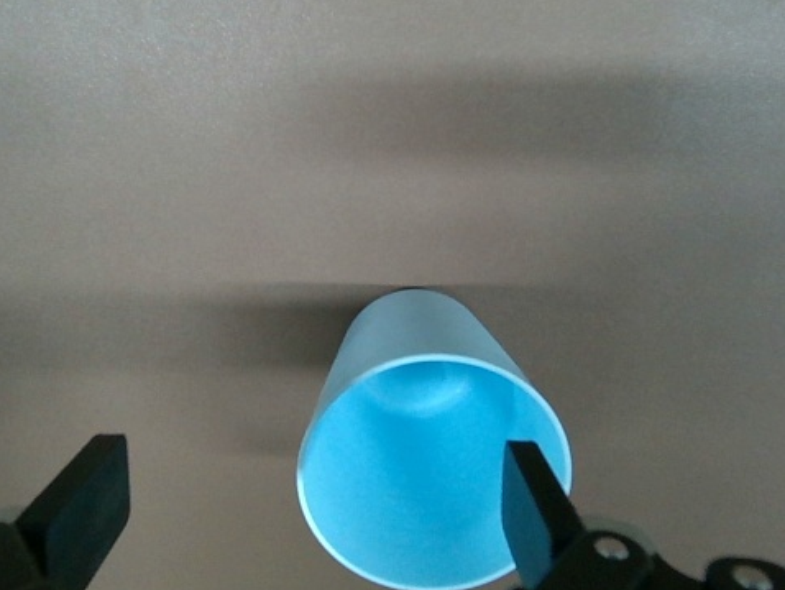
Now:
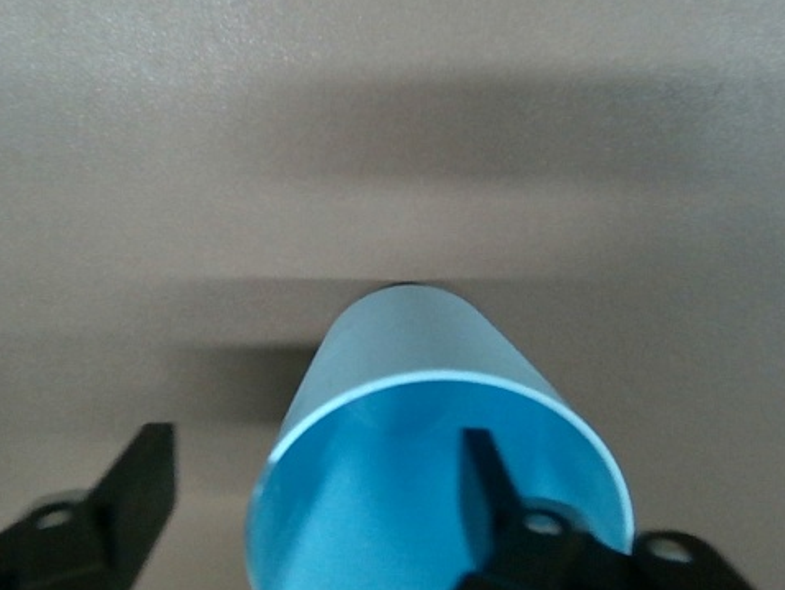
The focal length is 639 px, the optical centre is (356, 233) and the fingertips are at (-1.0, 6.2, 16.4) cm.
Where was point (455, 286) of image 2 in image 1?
[453, 289]
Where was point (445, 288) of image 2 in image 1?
[444, 292]
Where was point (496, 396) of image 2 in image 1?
[483, 377]
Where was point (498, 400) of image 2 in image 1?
[484, 379]
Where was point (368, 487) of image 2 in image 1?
[381, 446]
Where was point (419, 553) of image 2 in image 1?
[430, 508]
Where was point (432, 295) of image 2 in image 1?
[433, 296]
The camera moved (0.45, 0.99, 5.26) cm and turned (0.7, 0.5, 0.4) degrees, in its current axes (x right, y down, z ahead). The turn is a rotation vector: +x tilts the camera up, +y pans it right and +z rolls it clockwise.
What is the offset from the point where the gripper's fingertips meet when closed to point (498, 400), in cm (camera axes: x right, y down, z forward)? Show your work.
In image 1: (484, 379)
Lens distortion: small
Without the rotation = (484, 379) rotated by (-0.7, -0.5, -0.4) degrees = (480, 386)
Disparity in x = 480 - 498 = -18 px
Pixels from centre = 480 - 356 = 124 px
Depth = (focal length * move right - pixels from centre * move ahead) / disparity = (639 * 0.45 - 124 * 5.26) / (-18) = (287.55 - 652.24) / (-18) = -364.69 / (-18) = 20.3 cm
Right of the camera = (x - centre x) * depth / focal length = (498 - 356) * 20.3 / 639 = 4.5 cm
Down from the camera = (y - centre y) * depth / focal length = (400 - 233) * 20.3 / 639 = 5.3 cm
From the fingertips = (right, down, depth) - fingertips = (4.5, 5.3, 20.3) - (-1.0, 6.2, 16.4) = (5.5, -0.9, 3.9) cm
Would closing now pinch that exact spot? no
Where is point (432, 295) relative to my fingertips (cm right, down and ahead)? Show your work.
In image 1: (433, 296)
Lens distortion: small
Without the rotation = (433, 296) rotated by (-0.7, -0.5, -0.4) degrees = (428, 303)
Disparity in y = 303 - 295 = 8 px, too small to triangulate
Estimated depth ~ 19.0 cm
Right of the camera = (x - centre x) * depth / focal length = (432 - 356) * 19.0 / 639 = 2.3 cm
Down from the camera = (y - centre y) * depth / focal length = (295 - 233) * 19.0 / 639 = 1.8 cm
From the fingertips = (right, down, depth) - fingertips = (2.3, 1.8, 19.0) - (-1.0, 6.2, 16.4) = (3.3, -4.4, 2.6) cm
Would closing now pinch that exact spot? no
